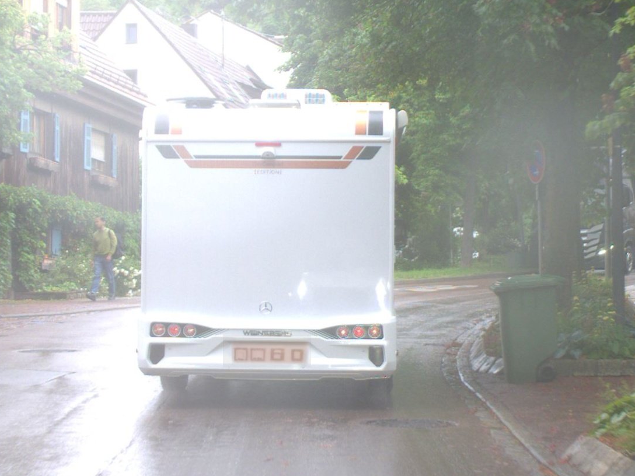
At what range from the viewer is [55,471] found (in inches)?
503

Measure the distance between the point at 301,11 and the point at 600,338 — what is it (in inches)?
227

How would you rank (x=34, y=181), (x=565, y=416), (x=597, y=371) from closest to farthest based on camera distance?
(x=565, y=416)
(x=597, y=371)
(x=34, y=181)

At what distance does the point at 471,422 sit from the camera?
16237 millimetres

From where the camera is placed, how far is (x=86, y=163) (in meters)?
48.8

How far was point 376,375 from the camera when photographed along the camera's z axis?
16.8 meters

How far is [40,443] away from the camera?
14.2 m

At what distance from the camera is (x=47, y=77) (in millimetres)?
38895

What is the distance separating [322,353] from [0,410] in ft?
9.17

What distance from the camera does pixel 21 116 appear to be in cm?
3749

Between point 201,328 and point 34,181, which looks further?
point 34,181

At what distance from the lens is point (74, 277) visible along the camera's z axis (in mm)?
45568

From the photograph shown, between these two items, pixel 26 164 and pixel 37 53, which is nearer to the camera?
pixel 37 53

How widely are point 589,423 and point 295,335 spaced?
8.50 feet

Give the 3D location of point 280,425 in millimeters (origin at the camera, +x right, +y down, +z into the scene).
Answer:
(-312, 1564, 16763)

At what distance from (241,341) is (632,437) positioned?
4.62 meters

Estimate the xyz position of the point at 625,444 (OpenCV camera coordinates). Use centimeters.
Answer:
(199, 133, 1291)

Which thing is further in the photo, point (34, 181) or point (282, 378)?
point (34, 181)

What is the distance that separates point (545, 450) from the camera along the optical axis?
47.1 feet

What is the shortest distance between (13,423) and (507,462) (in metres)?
4.26

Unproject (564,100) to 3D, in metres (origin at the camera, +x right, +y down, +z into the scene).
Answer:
(2.82, -1.56, 22.88)

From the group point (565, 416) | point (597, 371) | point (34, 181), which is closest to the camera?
point (565, 416)

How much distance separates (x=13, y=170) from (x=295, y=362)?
27987mm
